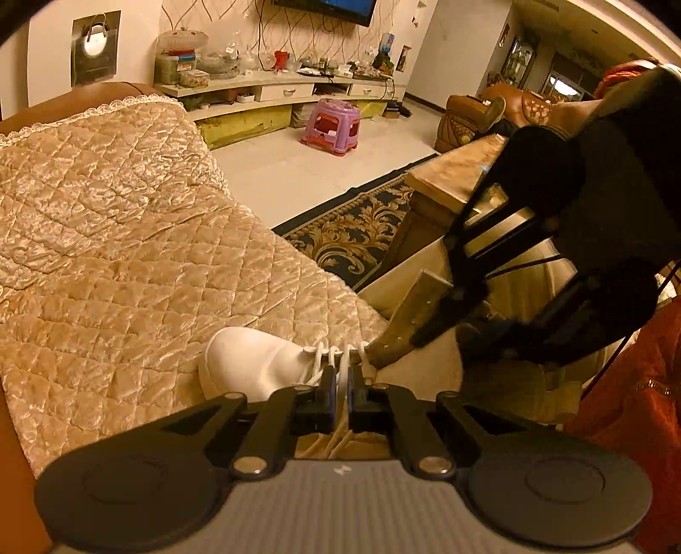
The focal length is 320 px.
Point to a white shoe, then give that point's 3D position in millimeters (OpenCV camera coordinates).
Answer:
[256,362], at (-78, 58, 268)

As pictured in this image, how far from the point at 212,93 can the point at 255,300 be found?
4.799ft

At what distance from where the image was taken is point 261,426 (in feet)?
0.241

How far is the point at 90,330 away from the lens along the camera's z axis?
0.977 ft

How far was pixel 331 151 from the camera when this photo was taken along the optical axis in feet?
5.630

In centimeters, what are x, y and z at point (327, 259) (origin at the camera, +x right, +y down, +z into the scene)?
(-5.6, -12.6, 106.5)

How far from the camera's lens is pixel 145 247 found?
1.334 feet

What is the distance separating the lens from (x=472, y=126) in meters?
1.974

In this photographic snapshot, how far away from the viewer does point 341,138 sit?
65.78 inches

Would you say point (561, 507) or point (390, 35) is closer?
point (561, 507)

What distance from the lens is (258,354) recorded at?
0.274m

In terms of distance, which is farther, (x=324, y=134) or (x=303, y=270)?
(x=324, y=134)

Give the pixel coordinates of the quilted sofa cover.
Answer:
(128, 255)

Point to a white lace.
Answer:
[341, 369]

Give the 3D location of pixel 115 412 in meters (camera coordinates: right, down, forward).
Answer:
(-0.239, 0.121, 0.251)

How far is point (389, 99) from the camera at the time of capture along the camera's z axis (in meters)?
2.513

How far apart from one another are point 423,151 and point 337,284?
215.2 cm

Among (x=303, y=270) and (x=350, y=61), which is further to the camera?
(x=350, y=61)

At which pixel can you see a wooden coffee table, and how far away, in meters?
(460, 170), 0.727 meters

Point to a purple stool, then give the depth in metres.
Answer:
(332,125), 1.641 metres

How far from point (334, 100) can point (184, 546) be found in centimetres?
205.2

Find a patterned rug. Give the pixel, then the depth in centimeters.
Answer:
(353, 229), 122.8 centimeters

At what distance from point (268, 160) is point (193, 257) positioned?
1276 millimetres
